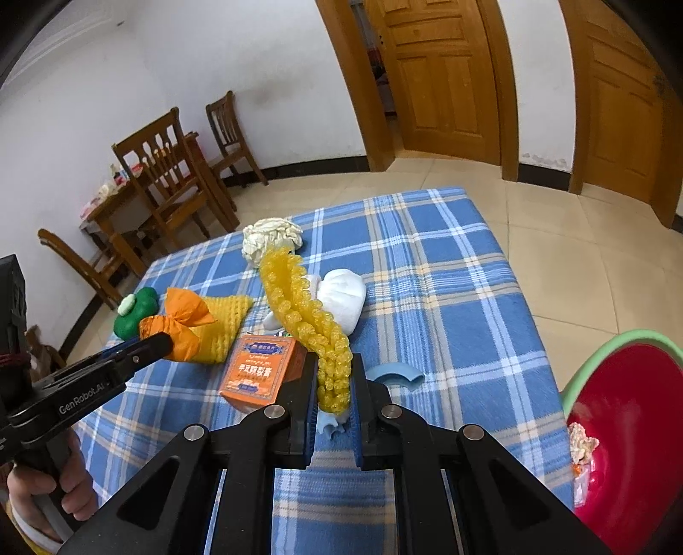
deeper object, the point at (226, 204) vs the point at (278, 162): the point at (278, 162)
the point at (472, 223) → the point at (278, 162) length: 2075 millimeters
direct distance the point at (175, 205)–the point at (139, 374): 1297 millimeters
